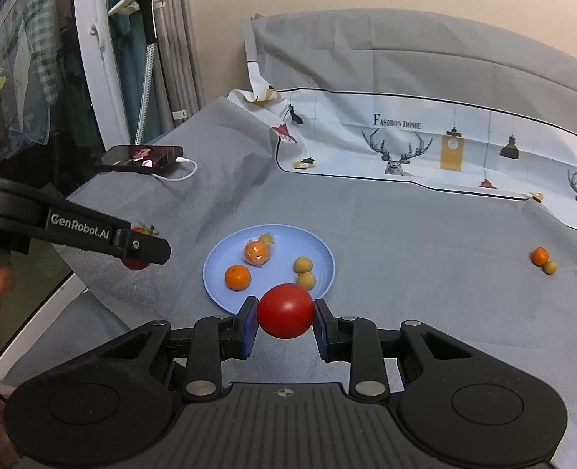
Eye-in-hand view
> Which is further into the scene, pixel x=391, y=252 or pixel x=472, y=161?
pixel x=472, y=161
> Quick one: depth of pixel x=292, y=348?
0.347m
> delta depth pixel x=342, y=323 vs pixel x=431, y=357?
0.035m
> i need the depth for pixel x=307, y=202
0.607m
